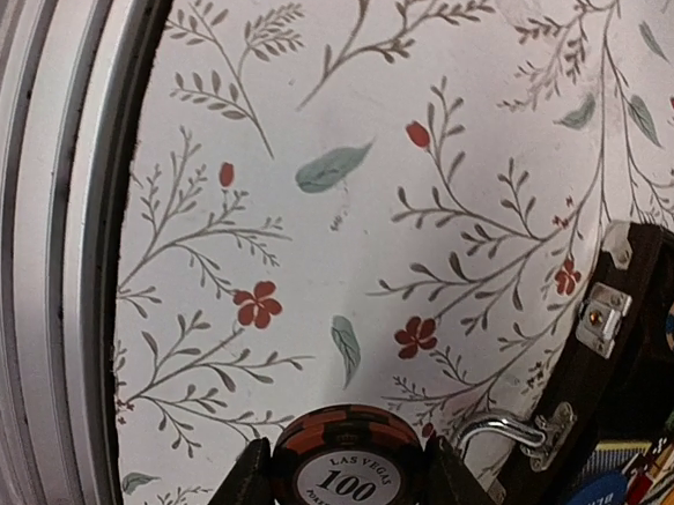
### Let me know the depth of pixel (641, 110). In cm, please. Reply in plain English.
It's roughly 14.1 centimeters from the lens.

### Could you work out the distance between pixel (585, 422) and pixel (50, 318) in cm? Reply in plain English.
Around 23.2 centimeters, point to point.

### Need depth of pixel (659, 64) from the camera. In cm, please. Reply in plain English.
The depth is 13.7 centimeters.

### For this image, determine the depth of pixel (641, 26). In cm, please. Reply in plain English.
Approximately 13.2 centimeters.

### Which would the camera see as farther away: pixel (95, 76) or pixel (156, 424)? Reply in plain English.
Pixel (156, 424) lies farther out.

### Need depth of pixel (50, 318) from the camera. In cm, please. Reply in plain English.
Pixel (50, 318) sits about 13.9 centimeters away.

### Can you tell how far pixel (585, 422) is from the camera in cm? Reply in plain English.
It's about 13.0 centimeters away.

